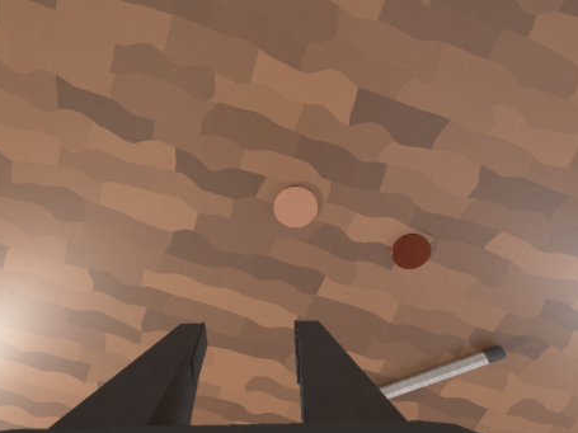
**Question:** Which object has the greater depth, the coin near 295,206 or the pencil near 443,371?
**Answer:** The pencil

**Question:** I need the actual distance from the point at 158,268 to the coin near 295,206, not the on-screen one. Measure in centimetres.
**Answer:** 9.0 cm

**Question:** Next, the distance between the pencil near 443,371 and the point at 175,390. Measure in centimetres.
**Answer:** 21.3 cm

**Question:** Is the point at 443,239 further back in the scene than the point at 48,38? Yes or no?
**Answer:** Yes

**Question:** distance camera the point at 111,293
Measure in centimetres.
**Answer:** 22.8 cm

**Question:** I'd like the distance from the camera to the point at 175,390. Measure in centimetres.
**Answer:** 7.8 cm

